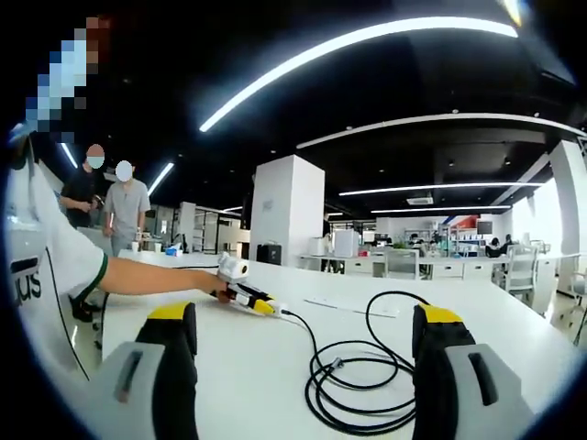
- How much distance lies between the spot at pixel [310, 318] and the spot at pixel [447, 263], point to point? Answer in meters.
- I get 2.119 m.
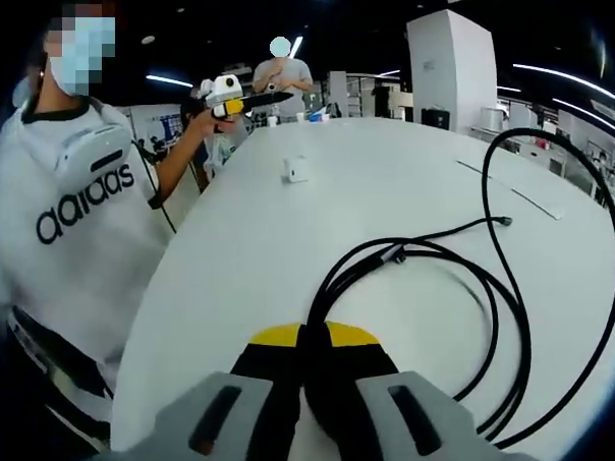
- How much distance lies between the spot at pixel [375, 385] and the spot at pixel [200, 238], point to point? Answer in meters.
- I get 0.222 m.
